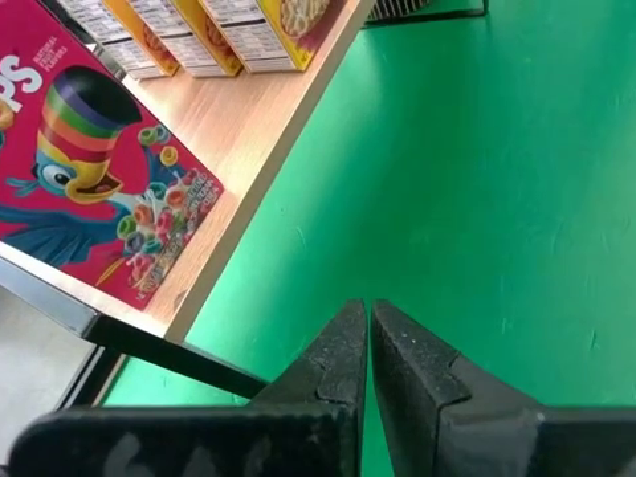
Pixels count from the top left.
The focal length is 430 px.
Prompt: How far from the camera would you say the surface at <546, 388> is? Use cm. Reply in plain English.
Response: The image puts the surface at <546, 388> at a depth of 24.0cm.

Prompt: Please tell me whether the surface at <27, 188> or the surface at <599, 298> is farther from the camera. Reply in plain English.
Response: Between the surface at <599, 298> and the surface at <27, 188>, the one that lies farther from the camera is the surface at <599, 298>.

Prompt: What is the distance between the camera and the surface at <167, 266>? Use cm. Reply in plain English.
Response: In this image, the depth of the surface at <167, 266> is roughly 20.4cm.

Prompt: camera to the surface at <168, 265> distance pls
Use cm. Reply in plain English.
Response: Measured from the camera, the surface at <168, 265> is 20.4cm away.

